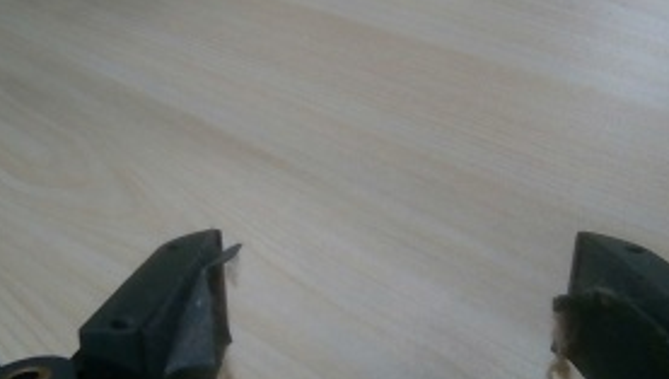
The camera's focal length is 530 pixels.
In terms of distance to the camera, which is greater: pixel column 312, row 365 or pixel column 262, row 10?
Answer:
Pixel column 262, row 10
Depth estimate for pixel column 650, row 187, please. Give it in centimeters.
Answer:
16.5 cm
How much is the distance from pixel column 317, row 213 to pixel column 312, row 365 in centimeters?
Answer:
5.3 cm
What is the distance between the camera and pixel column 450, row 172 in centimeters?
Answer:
18.2 cm
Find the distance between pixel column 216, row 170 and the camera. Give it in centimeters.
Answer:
20.1 cm
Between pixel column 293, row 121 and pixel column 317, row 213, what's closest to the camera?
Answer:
Pixel column 317, row 213
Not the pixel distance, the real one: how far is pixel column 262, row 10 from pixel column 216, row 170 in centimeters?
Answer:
10.1 cm
